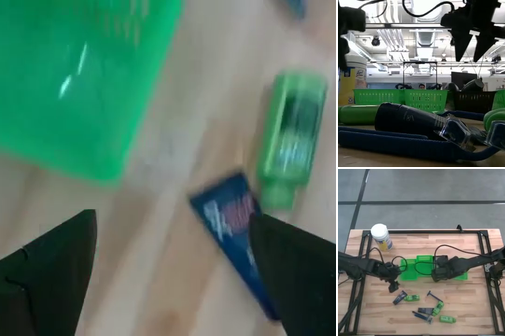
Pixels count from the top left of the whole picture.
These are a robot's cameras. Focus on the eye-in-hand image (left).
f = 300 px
How would you describe where the dark tube near (233, 224) is, relative to the fingers, on all three gripper axes, in cm? No need to be exact.
=> 5 to the right; 5 down; 9 forward
How would you describe where the green bottle near (293, 131) is, relative to the fingers, on all three gripper axes, in cm? No need to be exact.
=> 9 to the right; 1 up; 10 forward
